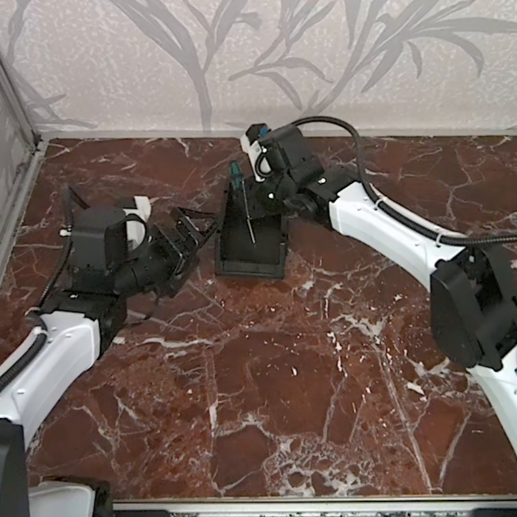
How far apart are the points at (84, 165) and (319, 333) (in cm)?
60.4
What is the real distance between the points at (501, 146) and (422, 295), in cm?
42.7
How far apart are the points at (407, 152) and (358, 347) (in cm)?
46.4
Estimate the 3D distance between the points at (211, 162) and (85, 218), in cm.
52.8
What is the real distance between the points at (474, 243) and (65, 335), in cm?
44.1
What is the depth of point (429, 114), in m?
1.25
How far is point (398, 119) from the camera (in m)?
1.25
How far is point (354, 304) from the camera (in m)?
0.98
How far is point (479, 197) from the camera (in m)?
1.14
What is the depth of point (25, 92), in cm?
118.4
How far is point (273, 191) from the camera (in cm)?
85.7
